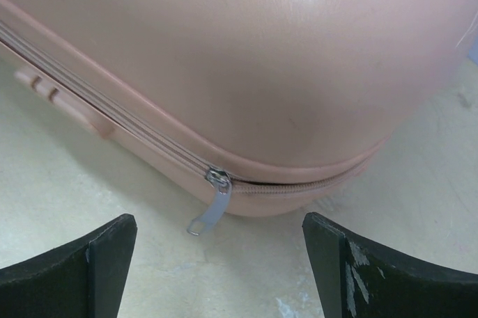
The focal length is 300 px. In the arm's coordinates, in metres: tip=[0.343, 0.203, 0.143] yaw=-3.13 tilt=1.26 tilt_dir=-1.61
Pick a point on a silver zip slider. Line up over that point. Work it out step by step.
Silver zip slider: pixel (219, 178)
Where the gripper would land: (201, 263)
Error right in the image ≈ 0.000 m
Error up in the image ≈ 0.027 m
Image right, in the arm's axes = (cos(yaw), sin(yaw)) = (cos(-3.13), sin(-3.13)) = (-1.000, -0.012)
Image up, in the arm's axes = (-sin(yaw), cos(yaw)) = (0.012, -1.000)
Move = error right × image right + error up × image up = 0.000 × (-1.000, -0.012) + 0.027 × (0.012, -1.000) = (0.000, -0.027) m
New position = tip + move = (0.343, 0.203) + (0.000, -0.027) = (0.343, 0.176) m
Length of the move = √(0.000² + (-0.027)²) = 0.027 m
Lined up already (within 0.02 m)? 0.027 ≥ 0.02, so no
